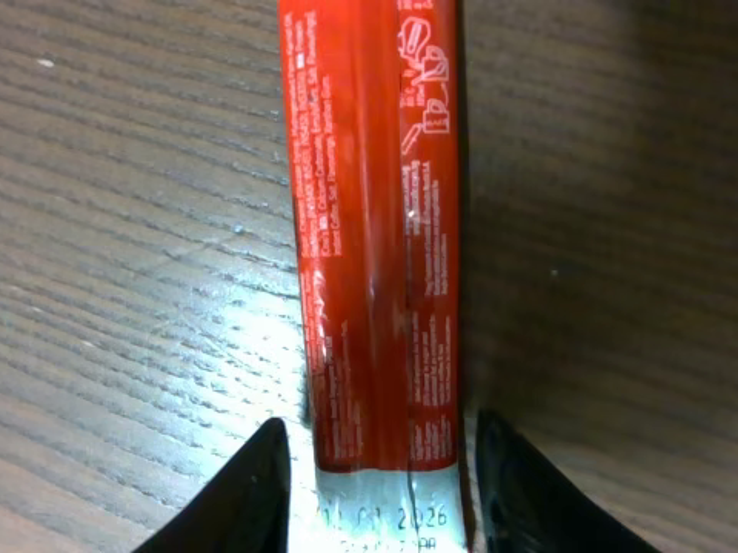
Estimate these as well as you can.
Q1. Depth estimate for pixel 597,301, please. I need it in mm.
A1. 92 mm

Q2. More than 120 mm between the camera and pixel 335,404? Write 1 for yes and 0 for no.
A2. 0

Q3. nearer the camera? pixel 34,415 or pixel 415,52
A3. Pixel 415,52

